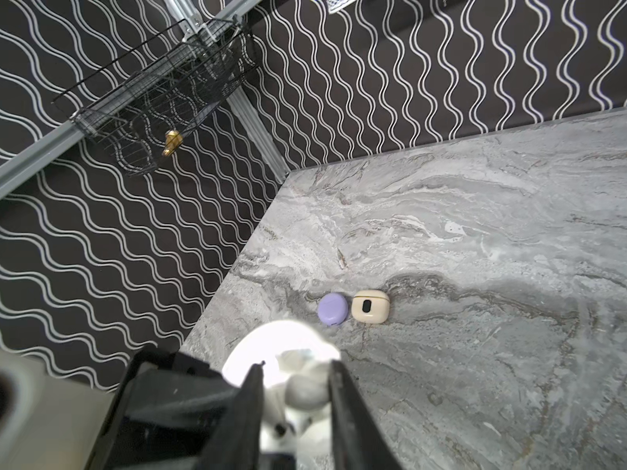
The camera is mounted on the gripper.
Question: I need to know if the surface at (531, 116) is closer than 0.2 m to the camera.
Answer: nope

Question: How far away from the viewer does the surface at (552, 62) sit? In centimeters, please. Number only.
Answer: 45.1

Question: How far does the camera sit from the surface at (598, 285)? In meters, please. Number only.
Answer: 0.304

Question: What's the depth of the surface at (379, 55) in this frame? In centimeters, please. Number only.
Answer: 53.6

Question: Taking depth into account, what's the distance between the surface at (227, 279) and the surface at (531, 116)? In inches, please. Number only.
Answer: 27.2

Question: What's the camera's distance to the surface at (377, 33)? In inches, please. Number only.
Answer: 20.1

